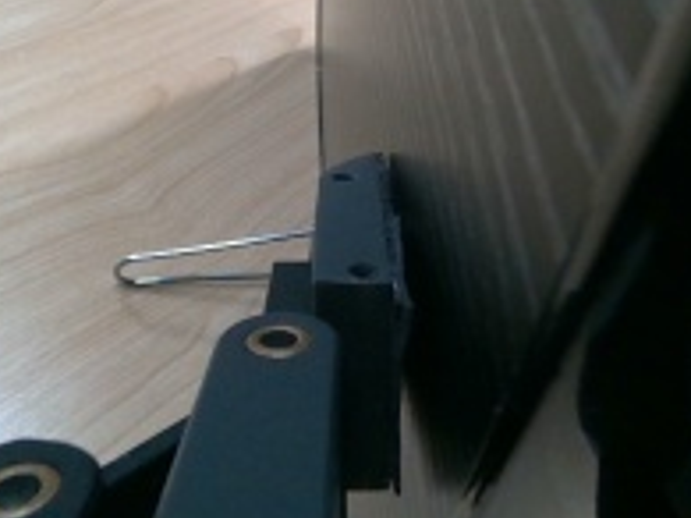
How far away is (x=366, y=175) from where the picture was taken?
0.117 meters

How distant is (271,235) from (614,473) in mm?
238

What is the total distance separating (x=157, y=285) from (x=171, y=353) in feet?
0.086

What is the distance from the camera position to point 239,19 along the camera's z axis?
369 mm

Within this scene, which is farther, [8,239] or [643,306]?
[8,239]

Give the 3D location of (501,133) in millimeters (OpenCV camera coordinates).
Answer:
(13, -11, 66)

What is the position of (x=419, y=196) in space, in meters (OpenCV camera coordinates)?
(0.009, -0.008, 0.097)

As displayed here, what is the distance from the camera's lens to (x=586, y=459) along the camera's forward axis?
6.4 cm

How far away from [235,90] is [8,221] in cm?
11.9

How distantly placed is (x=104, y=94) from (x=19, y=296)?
101 mm

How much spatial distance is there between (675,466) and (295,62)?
0.324 metres

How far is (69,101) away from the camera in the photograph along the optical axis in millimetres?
300

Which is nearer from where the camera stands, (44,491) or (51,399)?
(44,491)

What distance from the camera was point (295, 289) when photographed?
0.311ft

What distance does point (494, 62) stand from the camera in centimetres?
6.8

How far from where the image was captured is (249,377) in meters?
0.072

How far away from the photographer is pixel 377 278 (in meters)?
0.086

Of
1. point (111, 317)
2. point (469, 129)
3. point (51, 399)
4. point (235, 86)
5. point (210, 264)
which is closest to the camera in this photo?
point (469, 129)

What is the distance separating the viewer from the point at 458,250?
0.078 meters

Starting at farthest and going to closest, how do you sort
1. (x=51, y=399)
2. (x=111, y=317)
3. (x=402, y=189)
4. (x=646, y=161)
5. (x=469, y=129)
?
(x=111, y=317) → (x=51, y=399) → (x=402, y=189) → (x=469, y=129) → (x=646, y=161)

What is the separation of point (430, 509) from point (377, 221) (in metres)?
0.035

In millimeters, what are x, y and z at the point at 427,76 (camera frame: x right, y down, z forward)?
(10, -23, 94)

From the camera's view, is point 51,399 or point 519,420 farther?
point 51,399
